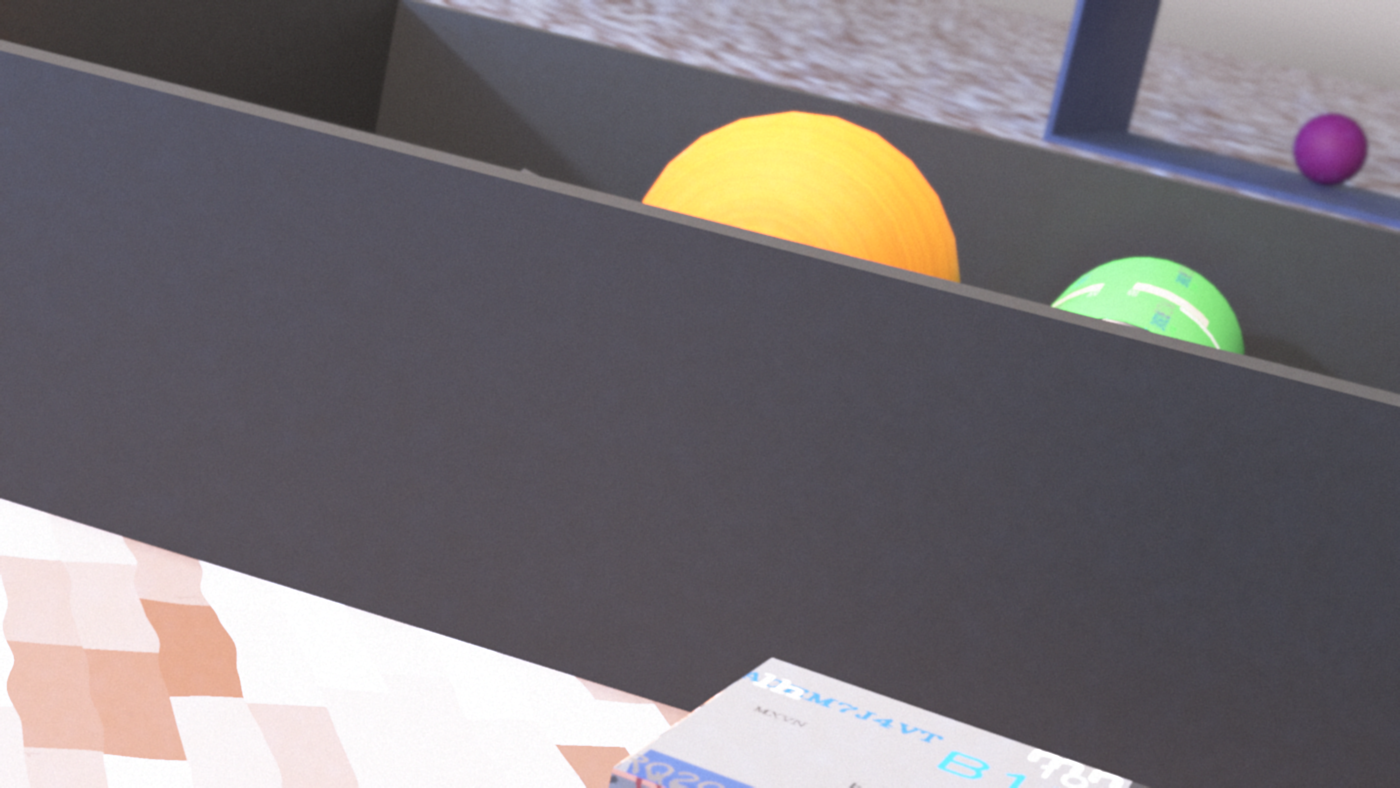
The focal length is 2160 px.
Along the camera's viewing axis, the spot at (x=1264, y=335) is 0.590m out.
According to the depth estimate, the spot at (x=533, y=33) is 0.633m from the camera.
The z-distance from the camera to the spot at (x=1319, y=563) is 0.310m.
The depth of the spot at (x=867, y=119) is 0.610m.
